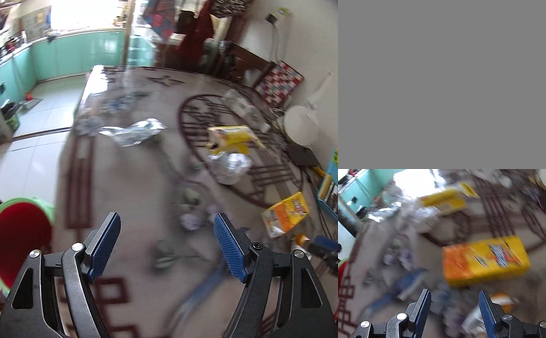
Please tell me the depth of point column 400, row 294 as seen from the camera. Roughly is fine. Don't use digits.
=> Nine inches
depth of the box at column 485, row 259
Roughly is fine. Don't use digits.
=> Seven inches
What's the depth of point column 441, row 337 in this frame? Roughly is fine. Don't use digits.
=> Seven inches
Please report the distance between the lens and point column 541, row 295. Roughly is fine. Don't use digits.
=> Six inches
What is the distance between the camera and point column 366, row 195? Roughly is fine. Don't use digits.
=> Seventy-four inches
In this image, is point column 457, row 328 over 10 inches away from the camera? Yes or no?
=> No
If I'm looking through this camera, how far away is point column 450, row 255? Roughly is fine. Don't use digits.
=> Eight inches
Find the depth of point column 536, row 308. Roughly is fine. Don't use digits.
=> Six inches
